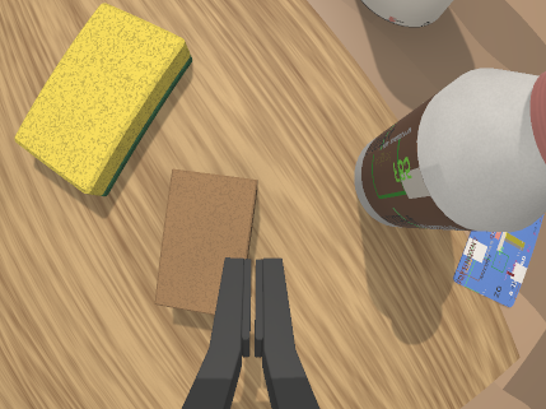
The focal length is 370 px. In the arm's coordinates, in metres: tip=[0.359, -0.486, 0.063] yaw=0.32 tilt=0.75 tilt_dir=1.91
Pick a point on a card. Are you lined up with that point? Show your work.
Card: at (497, 263)
Going straight down, the gripper lands at: (256, 246)
Offset right in the picture ≈ 0.148 m
Offset up in the picture ≈ -0.014 m
Picture right, in the arm's axes = (cos(yaw), sin(yaw)) = (cos(0.32), sin(0.32)) = (0.949, 0.315)
Picture up, in the arm's axes = (-sin(yaw), cos(yaw)) = (-0.315, 0.949)
Move = offset right × picture right + offset up × picture up = 0.148 × (0.949, 0.315) + (-0.014) × (-0.315, 0.949) = (0.145, 0.033) m
New position = tip + move = (0.359, -0.486) + (0.145, 0.033) = (0.504, -0.453) m
Length of the move = √(0.145² + 0.033²) = 0.149 m
Lined up (within 0.02 m)? 0.149 ≥ 0.02, so no
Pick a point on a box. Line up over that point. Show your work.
Box: at (203, 237)
Going straight down, the gripper lands at: (256, 246)
Offset right in the picture ≈ -0.023 m
Offset up in the picture ≈ 0.006 m
Picture right, in the arm's axes = (cos(yaw), sin(yaw)) = (cos(0.32), sin(0.32)) = (0.949, 0.315)
Picture up, in the arm's axes = (-sin(yaw), cos(yaw)) = (-0.315, 0.949)
Move = offset right × picture right + offset up × picture up = -0.023 × (0.949, 0.315) + 0.006 × (-0.315, 0.949) = (-0.024, -0.002) m
New position = tip + move = (0.359, -0.486) + (-0.024, -0.002) = (0.335, -0.488) m
Length of the move = √((-0.024)² + (-0.002)²) = 0.024 m
Already lined up (within 0.02 m)? 0.024 ≥ 0.02, so no
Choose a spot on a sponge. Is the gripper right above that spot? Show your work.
Sponge: at (103, 98)
Going straight down, the gripper lands at: (256, 246)
Offset right in the picture ≈ -0.077 m
Offset up in the picture ≈ 0.075 m
Picture right, in the arm's axes = (cos(yaw), sin(yaw)) = (cos(0.32), sin(0.32)) = (0.949, 0.315)
Picture up, in the arm's axes = (-sin(yaw), cos(yaw)) = (-0.315, 0.949)
Move = offset right × picture right + offset up × picture up = -0.077 × (0.949, 0.315) + 0.075 × (-0.315, 0.949) = (-0.097, 0.047) m
New position = tip + move = (0.359, -0.486) + (-0.097, 0.047) = (0.262, -0.439) m
Length of the move = √((-0.097)² + 0.047²) = 0.108 m
Lined up (within 0.02 m)? 0.108 ≥ 0.02, so no
